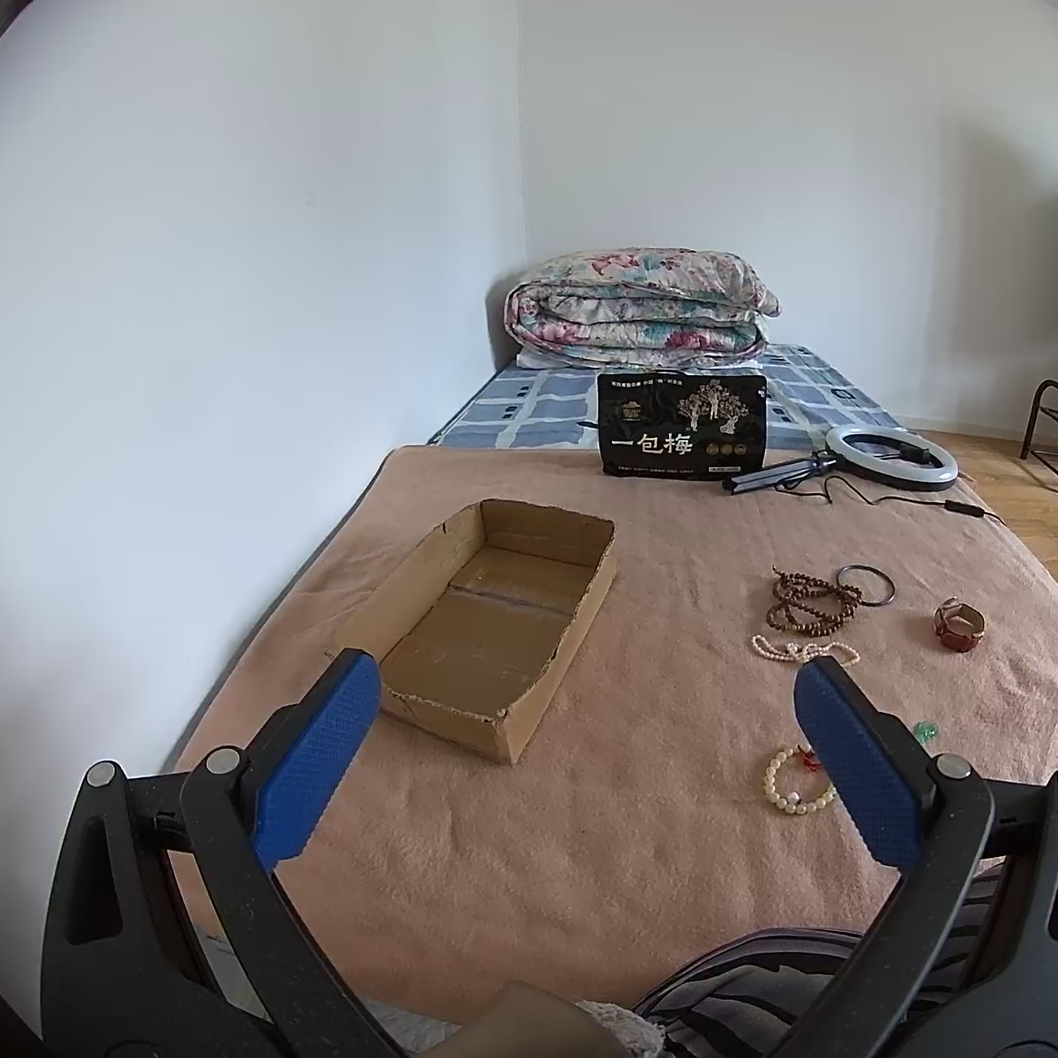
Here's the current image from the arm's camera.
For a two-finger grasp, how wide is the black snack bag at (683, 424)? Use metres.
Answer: 0.152 m
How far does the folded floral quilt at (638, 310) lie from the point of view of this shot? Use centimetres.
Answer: Around 126.8 cm.
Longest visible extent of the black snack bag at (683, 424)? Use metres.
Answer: It measures roughly 0.240 m.
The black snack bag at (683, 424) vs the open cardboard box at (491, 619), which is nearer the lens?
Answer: The open cardboard box is nearer.
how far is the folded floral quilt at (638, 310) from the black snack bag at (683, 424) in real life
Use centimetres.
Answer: 72.5 cm
